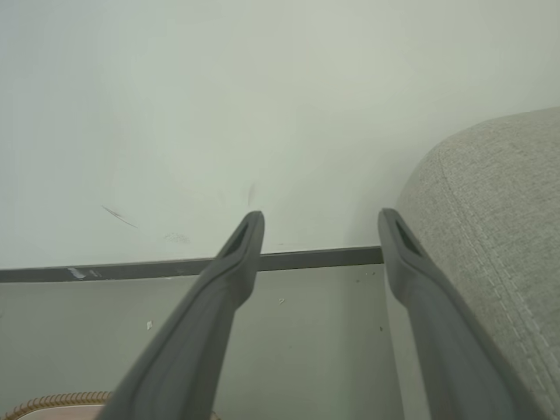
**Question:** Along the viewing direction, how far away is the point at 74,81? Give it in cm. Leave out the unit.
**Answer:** 37.6

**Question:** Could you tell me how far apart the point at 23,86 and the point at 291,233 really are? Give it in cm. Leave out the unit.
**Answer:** 42.5

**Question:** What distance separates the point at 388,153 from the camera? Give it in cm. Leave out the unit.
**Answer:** 37.6

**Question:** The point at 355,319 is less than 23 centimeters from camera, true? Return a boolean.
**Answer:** false

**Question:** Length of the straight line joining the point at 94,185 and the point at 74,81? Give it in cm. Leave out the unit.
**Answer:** 17.5

